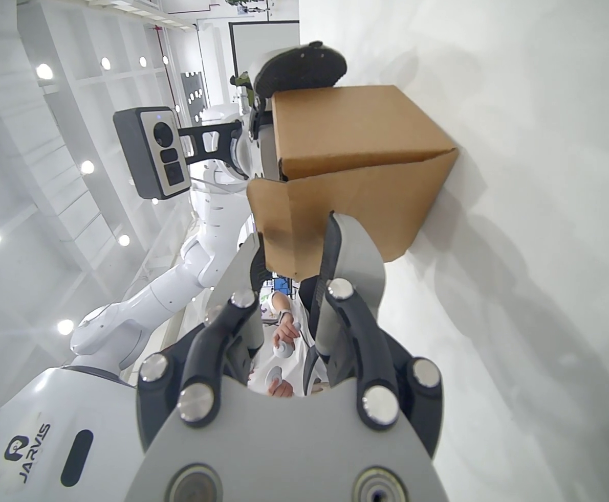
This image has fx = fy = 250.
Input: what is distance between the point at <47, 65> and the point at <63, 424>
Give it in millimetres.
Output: 5336 mm.
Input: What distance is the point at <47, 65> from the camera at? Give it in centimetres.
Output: 296.7 cm.
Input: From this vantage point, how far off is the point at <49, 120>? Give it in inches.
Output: 125.1 in.
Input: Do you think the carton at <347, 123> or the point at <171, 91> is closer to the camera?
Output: The carton at <347, 123>.
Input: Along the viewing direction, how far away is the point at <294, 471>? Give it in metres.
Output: 0.049 m.
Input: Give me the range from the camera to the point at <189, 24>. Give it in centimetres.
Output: 453.9 cm.
